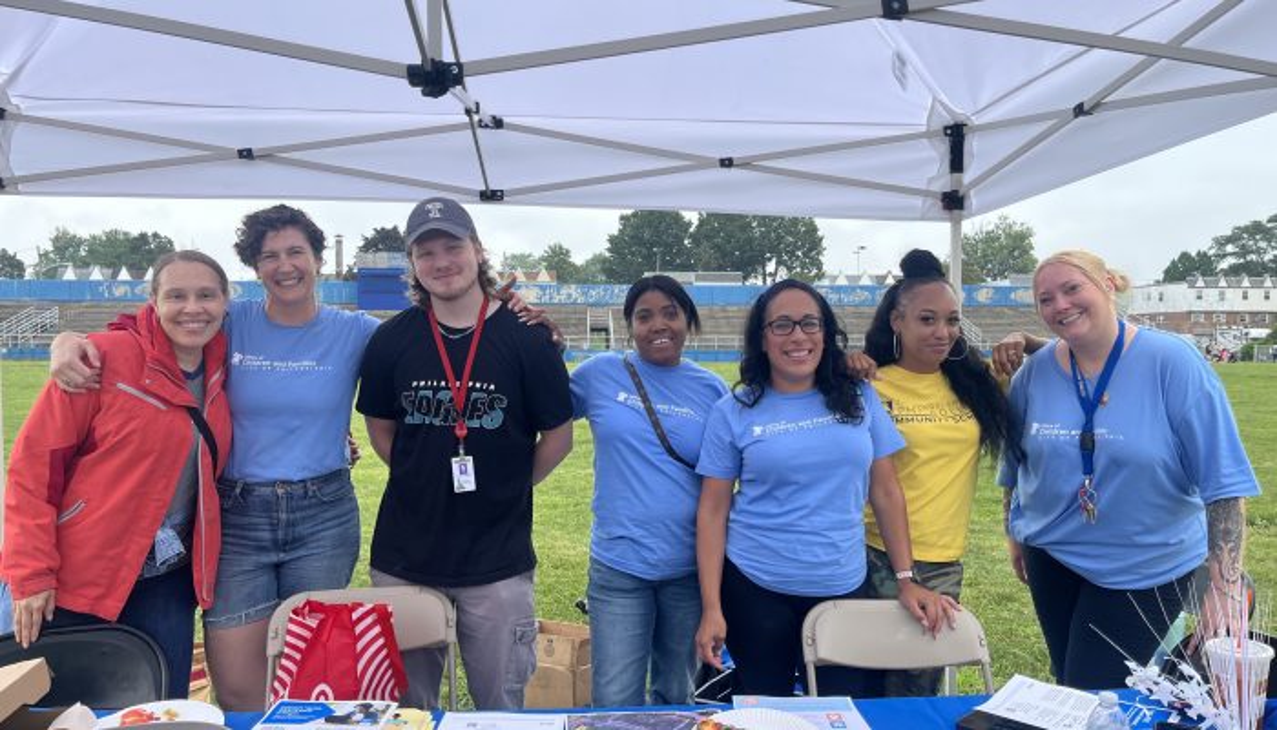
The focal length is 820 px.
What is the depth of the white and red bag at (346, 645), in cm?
182.3
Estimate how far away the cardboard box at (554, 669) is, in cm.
304.3
